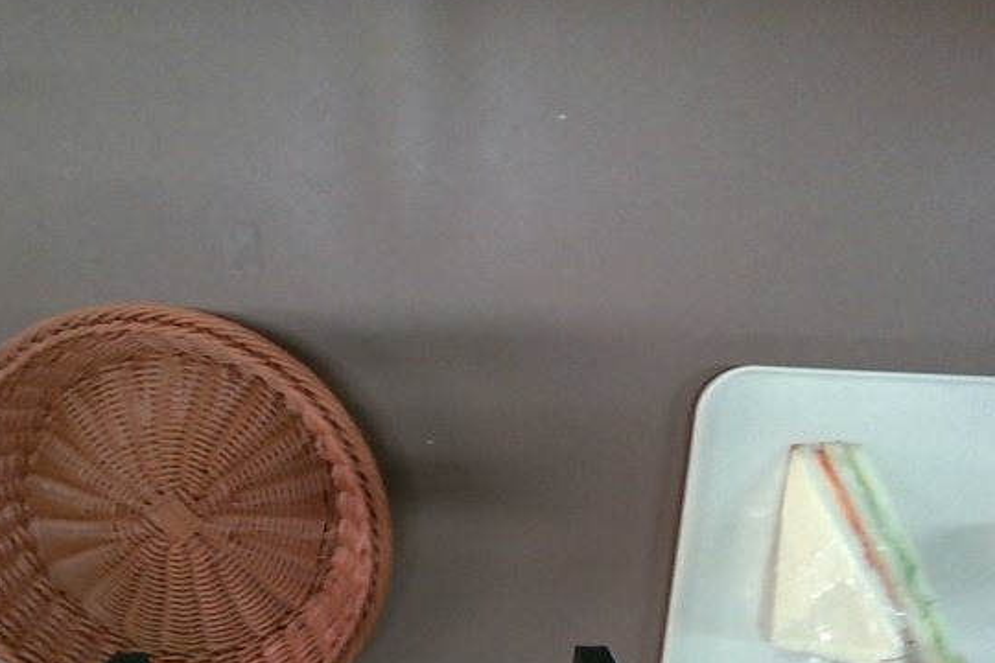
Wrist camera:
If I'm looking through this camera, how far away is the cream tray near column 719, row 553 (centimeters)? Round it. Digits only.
50
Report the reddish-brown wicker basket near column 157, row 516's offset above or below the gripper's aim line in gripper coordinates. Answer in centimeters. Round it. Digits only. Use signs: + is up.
-8
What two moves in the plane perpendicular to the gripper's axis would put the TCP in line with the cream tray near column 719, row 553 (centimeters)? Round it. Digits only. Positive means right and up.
[23, -11]
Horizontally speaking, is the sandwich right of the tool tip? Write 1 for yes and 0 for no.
1
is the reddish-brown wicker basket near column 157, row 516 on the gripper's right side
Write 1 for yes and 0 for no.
0
